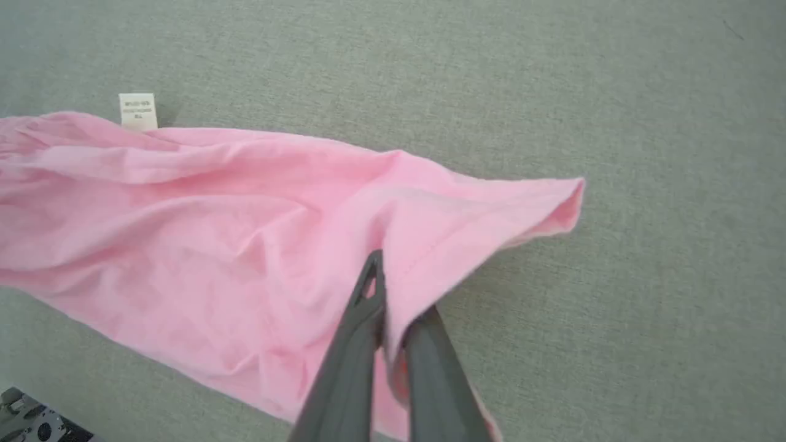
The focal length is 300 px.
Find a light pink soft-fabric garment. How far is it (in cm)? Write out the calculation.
Position in the image: (189, 235)
Endpoints: (252, 404), (294, 135)
Size in pixels = √((294 − 252)² + (404 − 135)²) = 272 px
True size ≈ 14.6 cm
Depth = focal length × true size / size in pixels = 300 × 14.6 / 272 = 16.1 cm
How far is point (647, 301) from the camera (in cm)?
16.2
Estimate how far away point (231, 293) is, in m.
0.165
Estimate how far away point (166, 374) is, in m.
0.179
